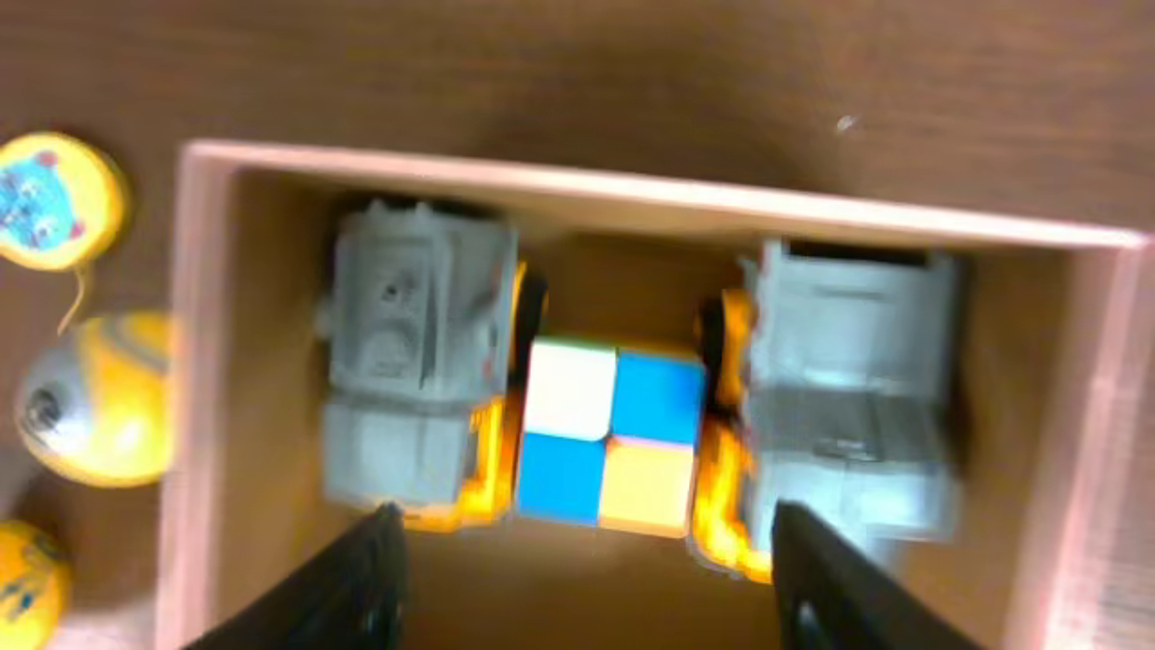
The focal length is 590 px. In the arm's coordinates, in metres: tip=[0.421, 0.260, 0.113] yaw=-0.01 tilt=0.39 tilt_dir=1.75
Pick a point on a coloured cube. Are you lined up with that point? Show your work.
Coloured cube: at (612, 434)
Spot straight below the gripper: (593, 434)
Error right in the picture ≈ 0.006 m
Error up in the picture ≈ 0.000 m
Picture right, in the arm's axes = (cos(yaw), sin(yaw)) = (cos(-0.01), sin(-0.01)) = (1.000, -0.010)
Picture up, in the arm's axes = (-sin(yaw), cos(yaw)) = (0.010, 1.000)
Move = error right × picture right + error up × picture up = 0.006 × (1.000, -0.010) + 0.000 × (0.010, 1.000) = (0.006, 0.000) m
Target = tip + move = (0.421, 0.260) + (0.006, 0.000) = (0.427, 0.260) m
Distance to move = √(0.006² + 0.000²) = 0.006 m
Lined up (within 0.02 m)? 0.006 < 0.02, so yes
